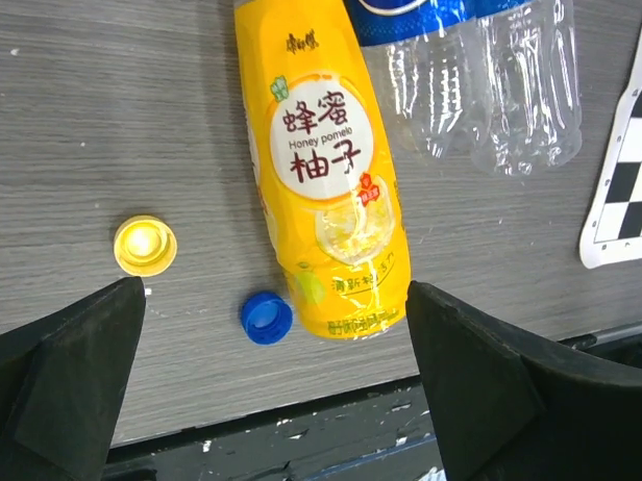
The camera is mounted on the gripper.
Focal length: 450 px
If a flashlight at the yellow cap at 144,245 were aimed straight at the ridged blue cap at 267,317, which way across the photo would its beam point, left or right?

right

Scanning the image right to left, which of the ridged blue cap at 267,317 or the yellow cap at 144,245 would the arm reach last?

the yellow cap

